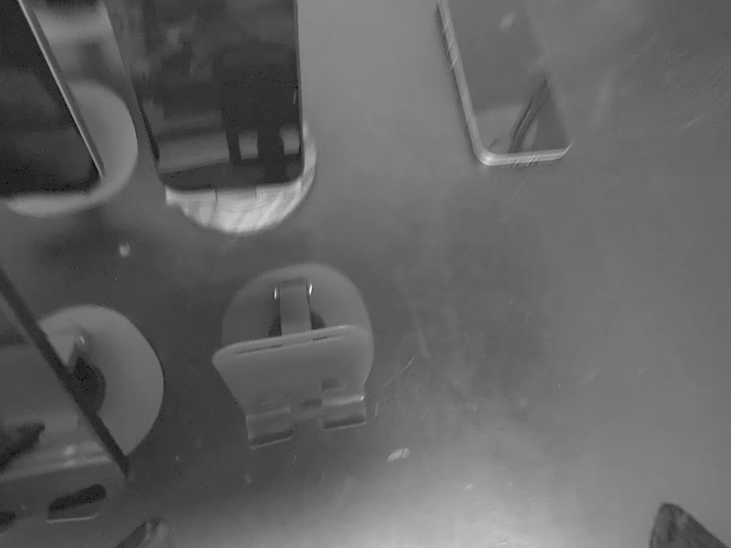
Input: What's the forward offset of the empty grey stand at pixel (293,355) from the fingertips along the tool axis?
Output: 8.8 cm
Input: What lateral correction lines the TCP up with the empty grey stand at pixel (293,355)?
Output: left by 4.2 cm
